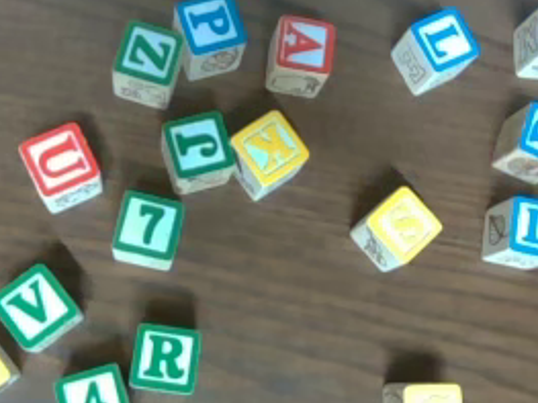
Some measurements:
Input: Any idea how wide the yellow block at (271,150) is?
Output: To grasp the yellow block at (271,150), the gripper must open about 31 mm.
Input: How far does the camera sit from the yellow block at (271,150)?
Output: From where the picture was taken, the yellow block at (271,150) is about 332 mm away.
